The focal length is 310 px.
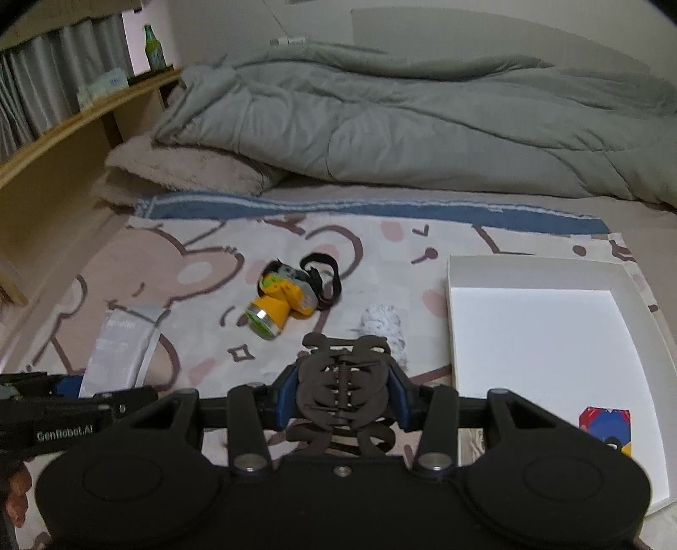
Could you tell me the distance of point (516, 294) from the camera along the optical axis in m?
0.371

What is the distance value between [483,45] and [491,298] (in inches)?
37.36

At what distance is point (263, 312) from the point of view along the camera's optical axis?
0.364 meters

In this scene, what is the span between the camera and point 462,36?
730 mm

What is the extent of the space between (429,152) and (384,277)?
12.41 inches

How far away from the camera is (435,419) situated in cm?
7.5

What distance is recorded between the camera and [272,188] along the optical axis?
27.38 inches

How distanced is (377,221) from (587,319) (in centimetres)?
33.6

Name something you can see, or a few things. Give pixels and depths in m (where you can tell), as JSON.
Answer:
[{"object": "shallow white cardboard tray", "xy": [538, 271], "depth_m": 0.358}, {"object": "white bundled cloth", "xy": [387, 330]}, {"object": "cartoon-bear bedsheet", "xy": [202, 271], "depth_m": 0.477}, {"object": "yellow headlamp", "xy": [281, 303], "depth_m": 0.380}, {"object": "rumpled grey duvet", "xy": [402, 114], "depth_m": 0.593}]

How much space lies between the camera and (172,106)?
0.510 m

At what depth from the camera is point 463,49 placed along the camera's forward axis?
76.4 centimetres

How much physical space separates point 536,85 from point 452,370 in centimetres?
86.3

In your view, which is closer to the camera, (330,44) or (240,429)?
(240,429)

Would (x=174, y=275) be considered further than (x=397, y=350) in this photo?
Yes

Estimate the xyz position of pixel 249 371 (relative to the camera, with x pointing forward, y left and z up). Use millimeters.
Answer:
(344, 111, -89)

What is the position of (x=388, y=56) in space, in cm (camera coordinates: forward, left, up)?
(69.4, -12.1, 66.6)

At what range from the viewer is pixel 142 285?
0.466 metres

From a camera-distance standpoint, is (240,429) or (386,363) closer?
(240,429)
